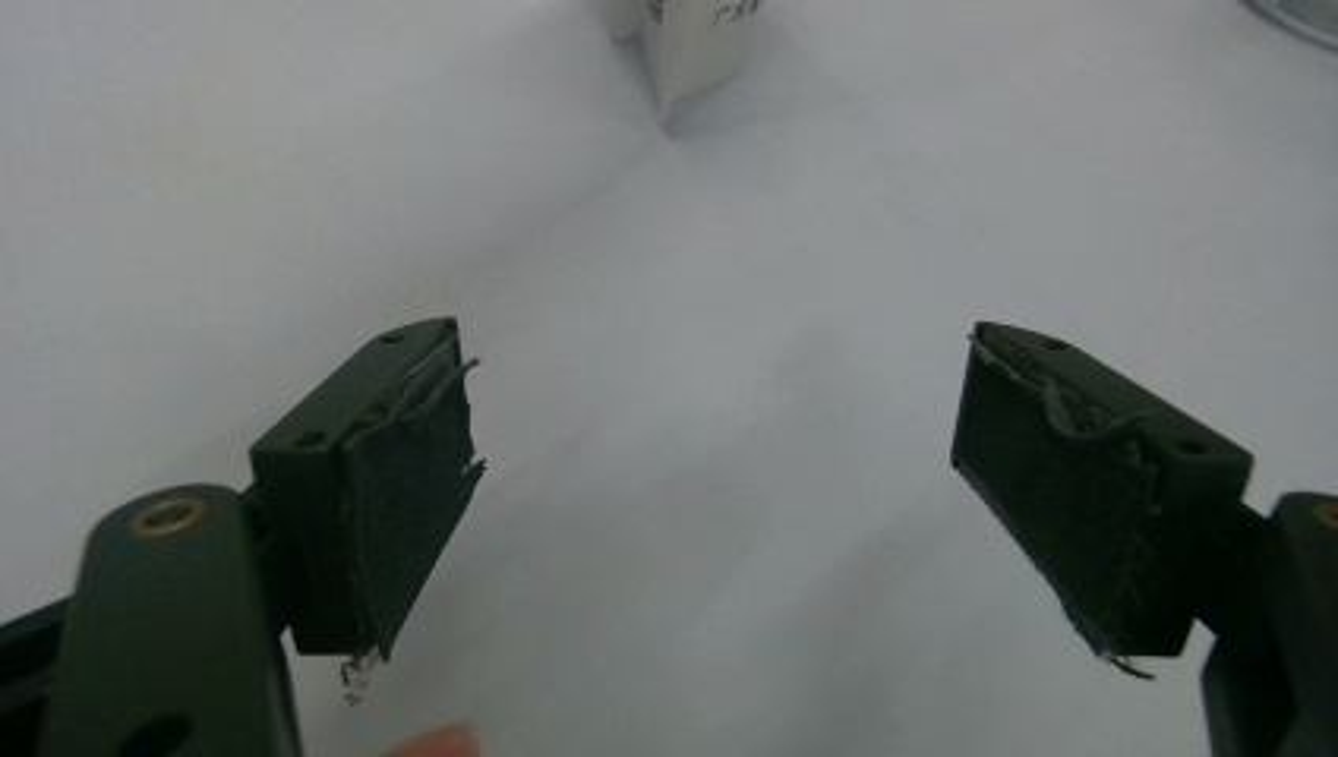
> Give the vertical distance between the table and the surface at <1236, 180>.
Its height is 0.000 m.
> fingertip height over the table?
I'd estimate 0.031 m.
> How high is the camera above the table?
The camera is at 0.122 m.
